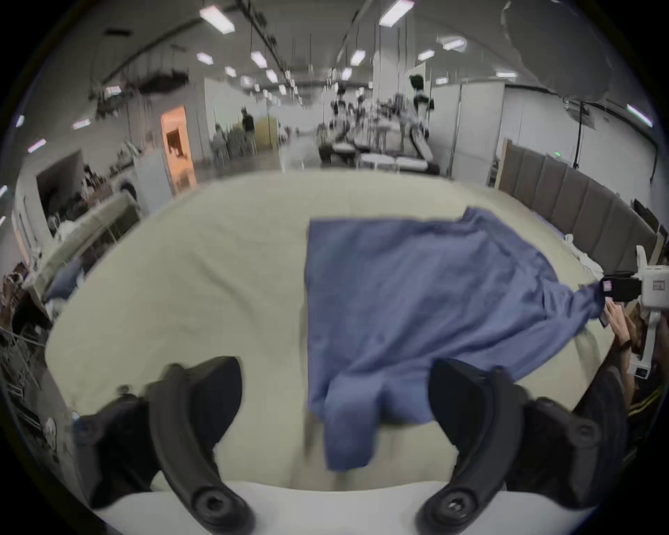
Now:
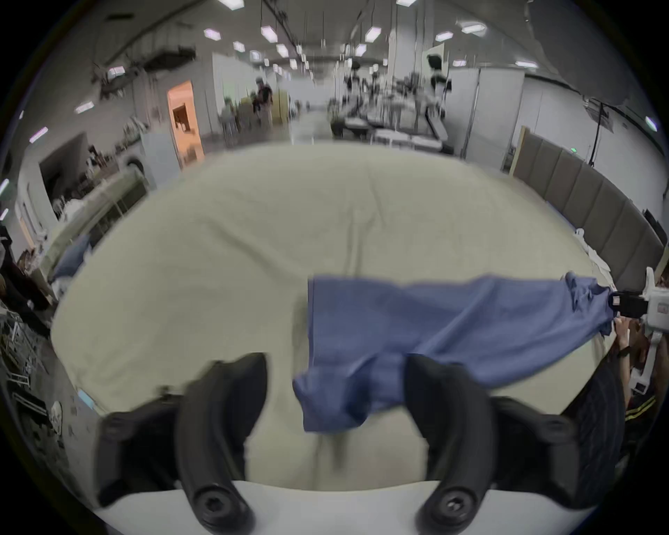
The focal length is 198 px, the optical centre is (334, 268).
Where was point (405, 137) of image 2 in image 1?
[390, 160]
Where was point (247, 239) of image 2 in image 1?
[231, 274]
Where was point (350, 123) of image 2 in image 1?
[338, 148]
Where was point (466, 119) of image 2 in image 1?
[450, 136]
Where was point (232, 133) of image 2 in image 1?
[224, 160]
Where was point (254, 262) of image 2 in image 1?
[237, 298]
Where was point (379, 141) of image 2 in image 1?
[366, 166]
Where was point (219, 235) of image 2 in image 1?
[204, 269]
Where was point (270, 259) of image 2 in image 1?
[252, 295]
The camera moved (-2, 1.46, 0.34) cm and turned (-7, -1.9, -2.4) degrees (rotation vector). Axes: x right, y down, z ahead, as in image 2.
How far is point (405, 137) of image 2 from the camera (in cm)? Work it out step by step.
Same point in image 1: (390, 160)
Lens distortion: too large to triangulate
Depth by eye ≈ 132.1 cm
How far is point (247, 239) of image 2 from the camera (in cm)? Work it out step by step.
Same point in image 1: (231, 274)
Lens distortion: too large to triangulate
Depth by eye ≈ 30.8 cm
